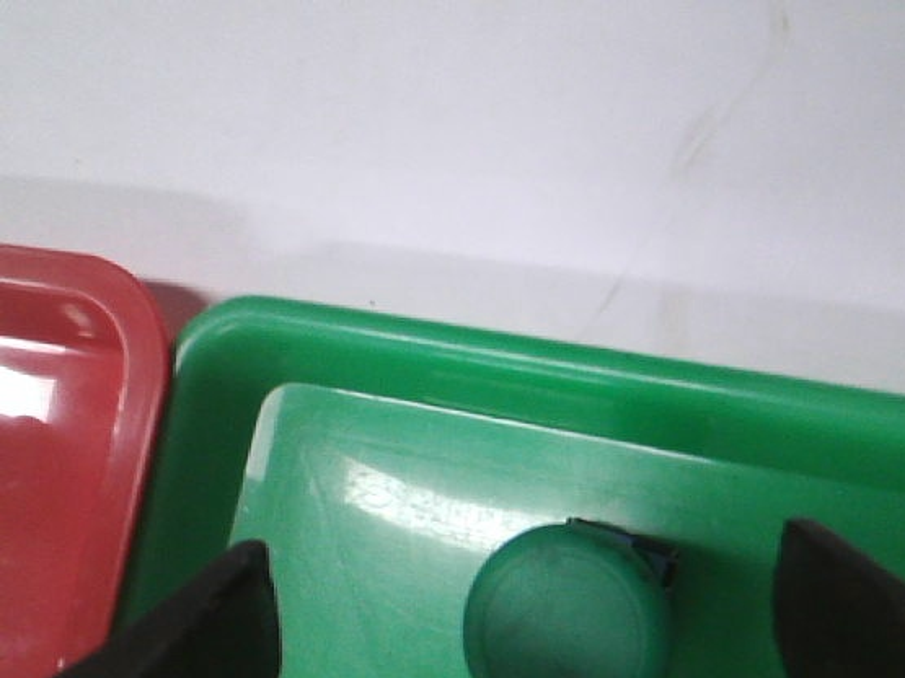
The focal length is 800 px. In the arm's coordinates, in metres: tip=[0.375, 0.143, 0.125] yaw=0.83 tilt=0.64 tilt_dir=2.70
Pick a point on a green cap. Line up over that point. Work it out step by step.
Green cap: pixel (571, 633)
Going straight down, the gripper lands at: (573, 589)
Offset right in the image ≈ 0.000 m
Offset up in the image ≈ -0.007 m
Image right, in the arm's axes = (cos(yaw), sin(yaw)) = (cos(0.83), sin(0.83)) = (0.675, 0.738)
Image up, in the arm's axes = (-sin(yaw), cos(yaw)) = (-0.738, 0.675)
Move = offset right × image right + offset up × image up = 0.000 × (0.675, 0.738) + (-0.007) × (-0.738, 0.675) = (0.005, -0.005) m
Goal = tip + move = (0.375, 0.143) + (0.005, -0.005) = (0.380, 0.138) m
Length of the move = √(0.005² + (-0.005)²) = 0.007 m
Lined up before moving (within 0.02 m)? 0.007 < 0.02, so yes
